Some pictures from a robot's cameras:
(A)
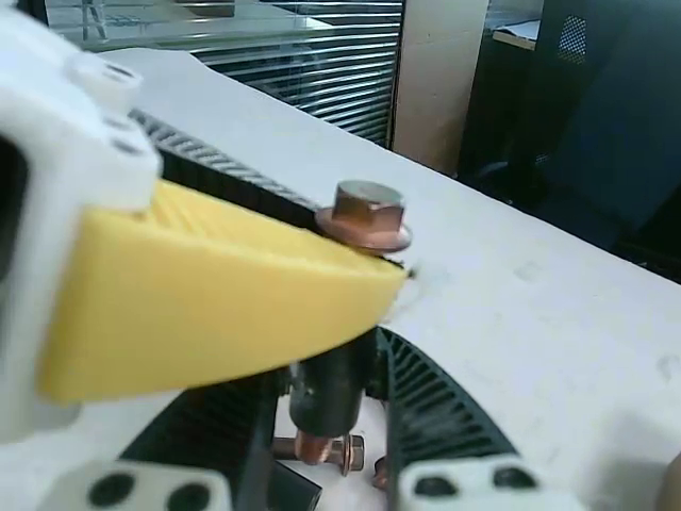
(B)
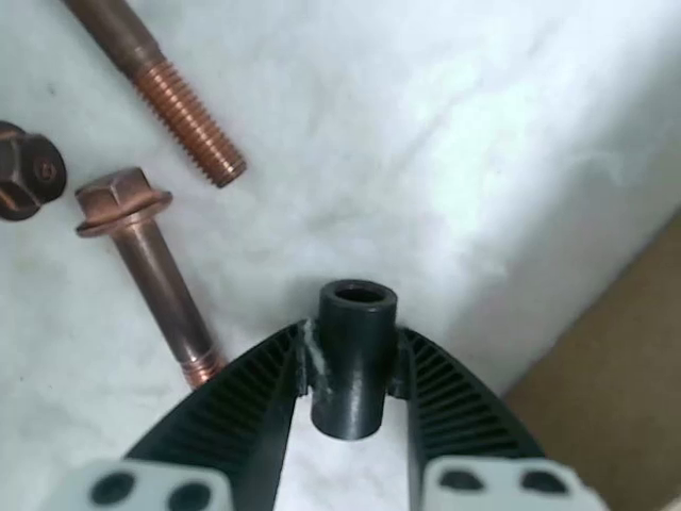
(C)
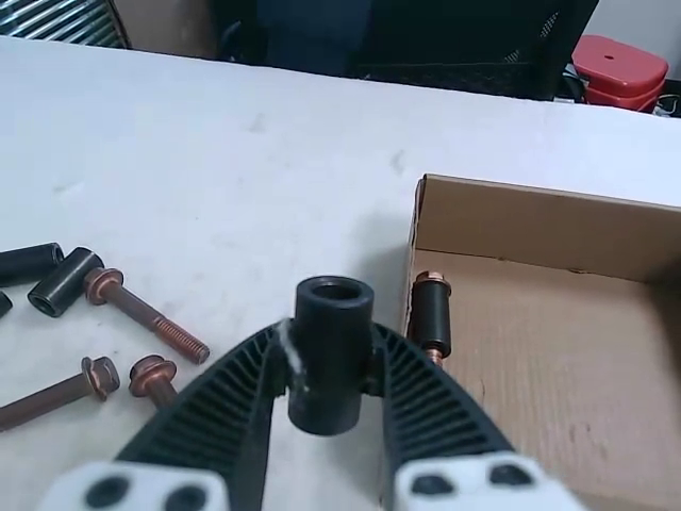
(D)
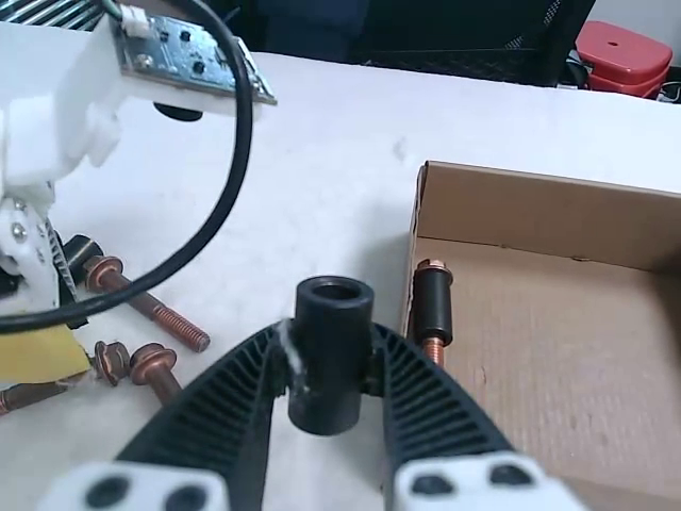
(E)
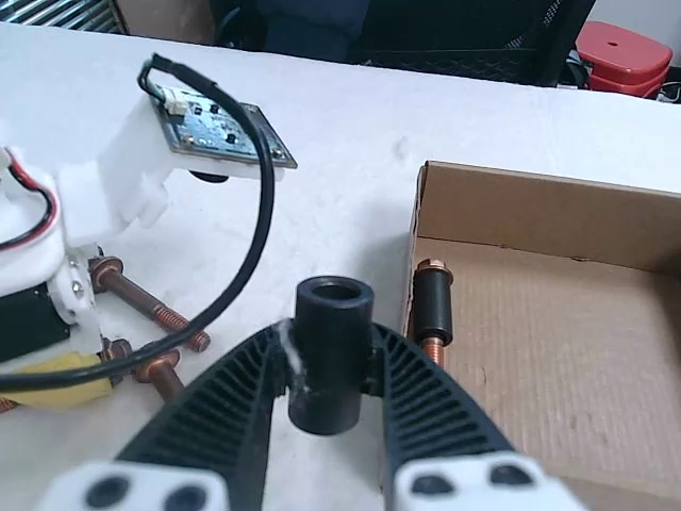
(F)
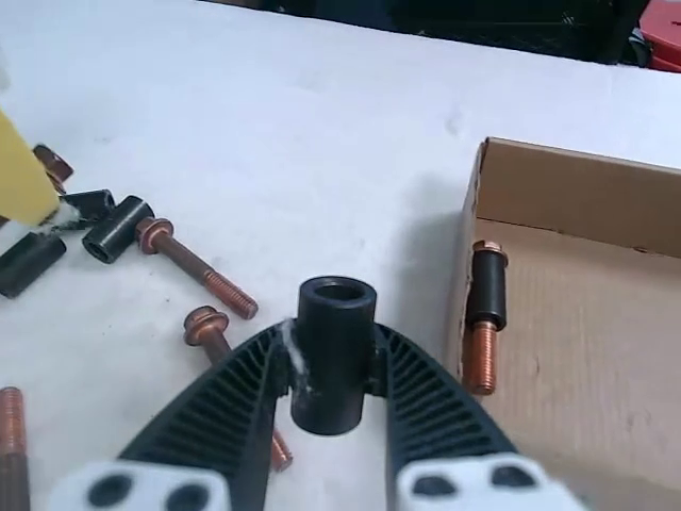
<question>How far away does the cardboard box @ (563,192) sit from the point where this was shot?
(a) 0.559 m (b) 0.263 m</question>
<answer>b</answer>
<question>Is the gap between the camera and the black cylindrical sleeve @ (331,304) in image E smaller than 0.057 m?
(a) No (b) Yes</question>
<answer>a</answer>
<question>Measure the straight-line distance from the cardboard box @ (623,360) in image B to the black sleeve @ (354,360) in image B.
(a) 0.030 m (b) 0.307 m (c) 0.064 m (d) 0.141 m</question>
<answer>c</answer>
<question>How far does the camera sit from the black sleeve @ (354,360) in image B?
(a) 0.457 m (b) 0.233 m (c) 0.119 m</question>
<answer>c</answer>
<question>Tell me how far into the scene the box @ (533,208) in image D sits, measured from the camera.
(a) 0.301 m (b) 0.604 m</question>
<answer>a</answer>
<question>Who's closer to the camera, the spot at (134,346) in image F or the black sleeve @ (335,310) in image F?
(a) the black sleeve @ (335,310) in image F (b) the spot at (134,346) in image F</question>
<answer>a</answer>
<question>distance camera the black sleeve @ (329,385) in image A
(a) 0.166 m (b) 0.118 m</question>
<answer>b</answer>
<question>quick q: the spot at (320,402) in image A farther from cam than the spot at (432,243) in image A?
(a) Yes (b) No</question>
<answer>b</answer>
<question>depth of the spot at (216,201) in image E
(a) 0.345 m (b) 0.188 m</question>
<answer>a</answer>
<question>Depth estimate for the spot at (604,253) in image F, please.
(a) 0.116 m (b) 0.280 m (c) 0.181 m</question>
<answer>b</answer>
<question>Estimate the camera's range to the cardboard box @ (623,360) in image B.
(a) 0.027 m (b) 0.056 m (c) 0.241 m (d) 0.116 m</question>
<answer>d</answer>
